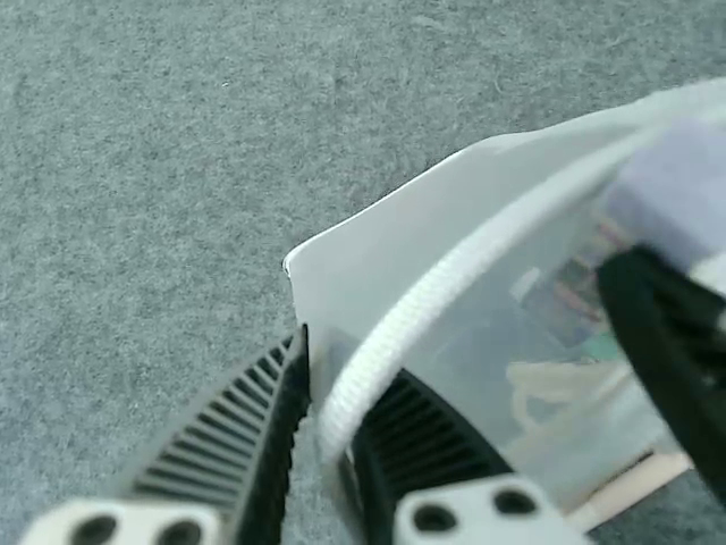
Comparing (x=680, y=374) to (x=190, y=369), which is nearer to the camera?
(x=680, y=374)

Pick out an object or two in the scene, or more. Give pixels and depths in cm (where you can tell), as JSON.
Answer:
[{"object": "eraser", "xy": [670, 189]}, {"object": "pouch", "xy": [454, 227], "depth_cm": 27.4}]

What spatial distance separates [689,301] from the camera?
0.10 m

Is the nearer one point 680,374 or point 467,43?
point 680,374

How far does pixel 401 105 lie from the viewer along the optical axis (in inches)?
12.08

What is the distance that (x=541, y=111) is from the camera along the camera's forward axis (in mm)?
292

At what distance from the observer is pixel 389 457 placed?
0.09 metres

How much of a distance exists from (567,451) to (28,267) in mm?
315

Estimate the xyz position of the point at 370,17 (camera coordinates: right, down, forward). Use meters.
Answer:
(0.004, -0.169, 0.329)

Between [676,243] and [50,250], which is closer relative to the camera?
[676,243]

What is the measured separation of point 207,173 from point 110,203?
63 millimetres

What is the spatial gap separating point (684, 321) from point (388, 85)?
250mm

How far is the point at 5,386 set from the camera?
0.953 ft

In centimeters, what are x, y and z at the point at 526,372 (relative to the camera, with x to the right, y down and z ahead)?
(7.6, 4.2, 24.1)

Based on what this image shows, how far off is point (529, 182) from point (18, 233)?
30.6 centimetres

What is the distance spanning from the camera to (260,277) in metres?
0.29

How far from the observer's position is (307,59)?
32.6 centimetres

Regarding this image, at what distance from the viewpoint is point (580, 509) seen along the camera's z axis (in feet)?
0.76
